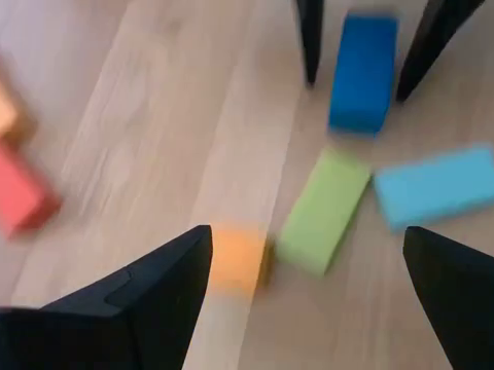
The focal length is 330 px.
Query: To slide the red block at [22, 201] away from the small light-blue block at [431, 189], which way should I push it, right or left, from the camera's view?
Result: Left.
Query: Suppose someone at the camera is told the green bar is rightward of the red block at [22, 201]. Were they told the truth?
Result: Yes.
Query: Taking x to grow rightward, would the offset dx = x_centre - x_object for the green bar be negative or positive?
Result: Negative.
